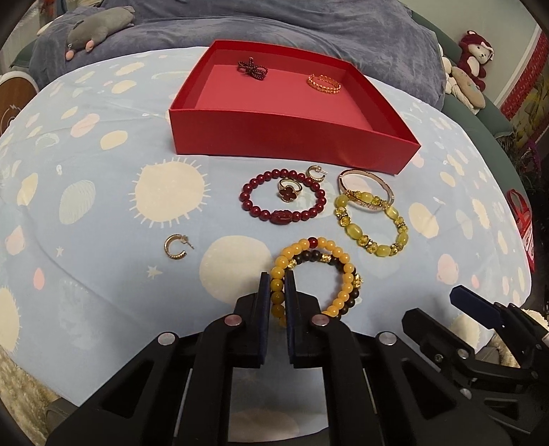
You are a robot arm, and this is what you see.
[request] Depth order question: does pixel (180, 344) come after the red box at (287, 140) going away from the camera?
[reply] No.
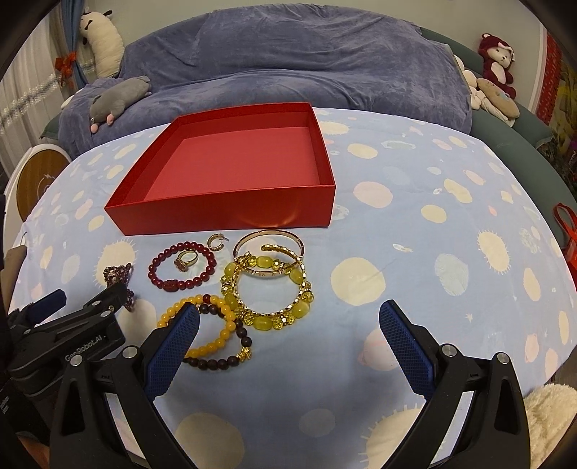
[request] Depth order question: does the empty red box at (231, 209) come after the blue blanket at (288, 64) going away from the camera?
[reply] No.
